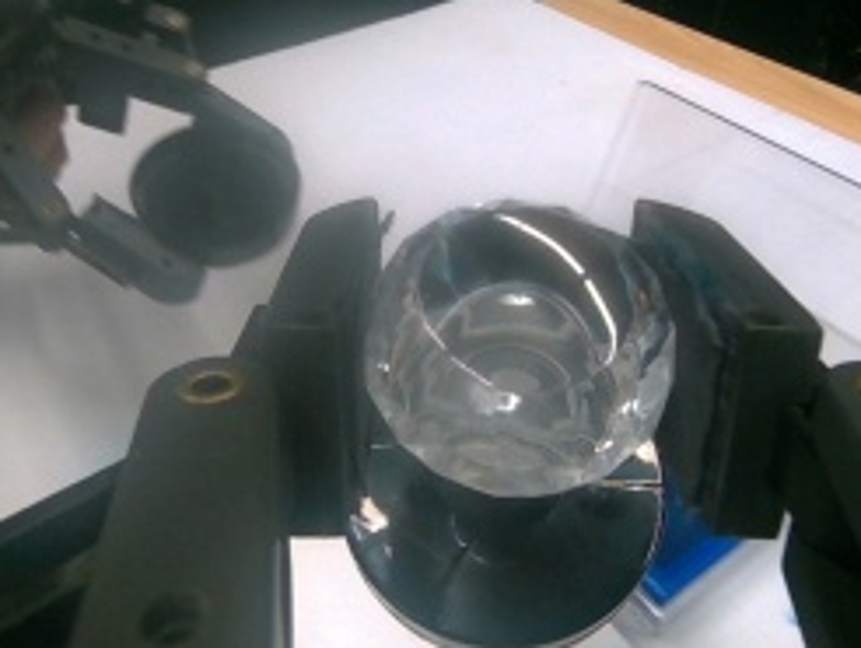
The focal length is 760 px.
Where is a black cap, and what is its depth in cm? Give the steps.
Pixel: (218, 194)
Edge pixels: (131, 192), (295, 192)
Size in pixels = 295 - 131 = 164 px
Actual size ~ 5.1 cm
Depth = focal length * actual size / size in pixels = 760 * 5.1 / 164 = 23.6 cm
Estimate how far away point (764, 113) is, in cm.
46.8
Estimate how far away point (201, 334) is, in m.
0.323
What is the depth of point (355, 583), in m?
0.234
